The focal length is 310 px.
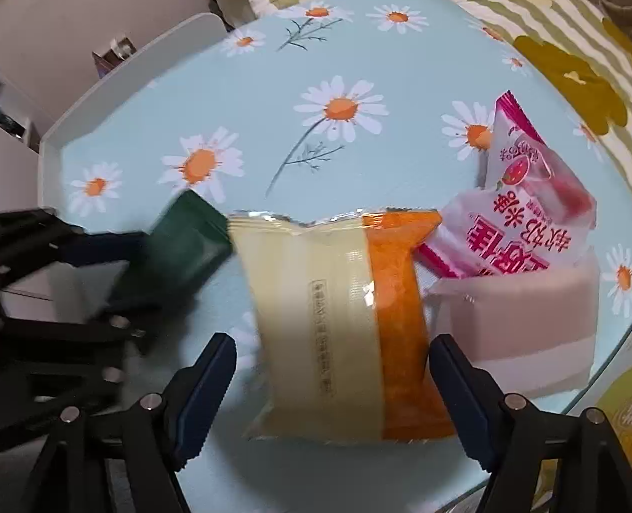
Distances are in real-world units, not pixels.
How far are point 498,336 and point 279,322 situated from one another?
0.091 meters

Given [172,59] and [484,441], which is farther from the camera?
[172,59]

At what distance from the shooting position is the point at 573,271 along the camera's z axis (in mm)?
112

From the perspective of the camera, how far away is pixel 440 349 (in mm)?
97

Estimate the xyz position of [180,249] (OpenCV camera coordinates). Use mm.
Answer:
(-78, -4, 165)

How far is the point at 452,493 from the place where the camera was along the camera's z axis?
12.5 centimetres

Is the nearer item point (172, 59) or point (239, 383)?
point (239, 383)

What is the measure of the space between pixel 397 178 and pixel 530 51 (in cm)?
54.9

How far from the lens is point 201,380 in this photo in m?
0.085

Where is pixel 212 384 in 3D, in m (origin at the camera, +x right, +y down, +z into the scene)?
(-0.034, 0.041, 0.090)

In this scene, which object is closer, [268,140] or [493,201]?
[493,201]

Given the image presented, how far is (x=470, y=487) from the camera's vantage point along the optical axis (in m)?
0.125

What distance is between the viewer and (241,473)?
14.4 cm

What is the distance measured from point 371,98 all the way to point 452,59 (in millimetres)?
87

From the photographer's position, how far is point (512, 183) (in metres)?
0.123

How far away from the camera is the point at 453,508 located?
120 millimetres
